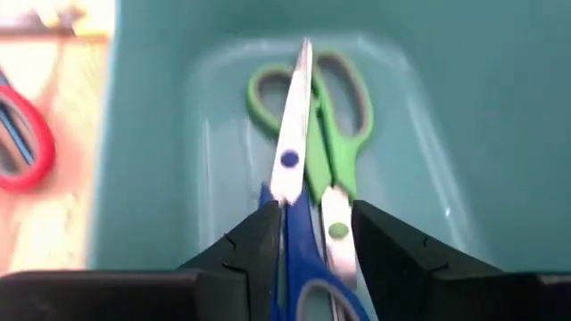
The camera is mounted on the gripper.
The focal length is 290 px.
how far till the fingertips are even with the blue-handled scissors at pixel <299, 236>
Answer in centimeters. 1.9 centimeters
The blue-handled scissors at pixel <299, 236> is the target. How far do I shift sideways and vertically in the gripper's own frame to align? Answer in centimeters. 0.5 centimeters left, then 2.5 centimeters down
